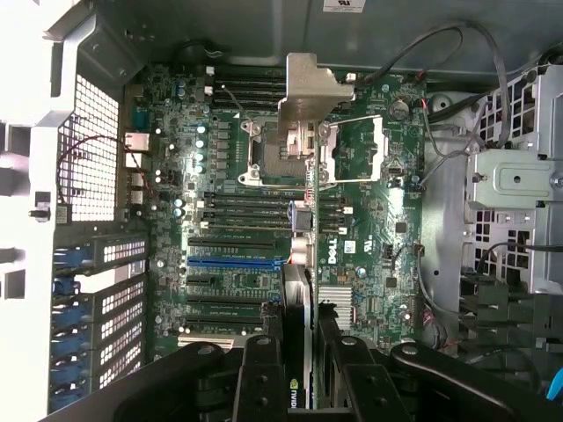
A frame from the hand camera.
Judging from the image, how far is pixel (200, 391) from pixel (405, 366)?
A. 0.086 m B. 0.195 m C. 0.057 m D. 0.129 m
C.
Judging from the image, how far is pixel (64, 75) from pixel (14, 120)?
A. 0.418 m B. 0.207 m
B.
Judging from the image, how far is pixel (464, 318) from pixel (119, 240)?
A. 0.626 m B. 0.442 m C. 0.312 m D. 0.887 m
C.
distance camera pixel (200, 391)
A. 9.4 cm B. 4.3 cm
A.
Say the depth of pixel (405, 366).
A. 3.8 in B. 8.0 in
A.
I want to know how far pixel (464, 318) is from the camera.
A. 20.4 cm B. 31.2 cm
B.
